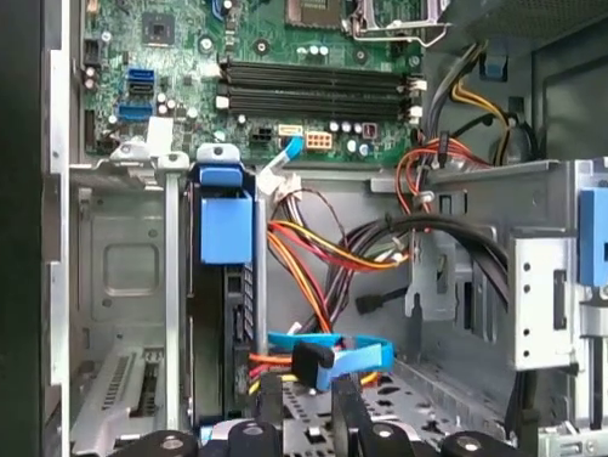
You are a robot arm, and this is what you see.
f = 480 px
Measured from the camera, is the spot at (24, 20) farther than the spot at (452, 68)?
No
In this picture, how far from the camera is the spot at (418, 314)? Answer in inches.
About 15.4 inches.
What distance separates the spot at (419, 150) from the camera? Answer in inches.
It's 13.7 inches away.
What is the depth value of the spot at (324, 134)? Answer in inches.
That's 13.5 inches.
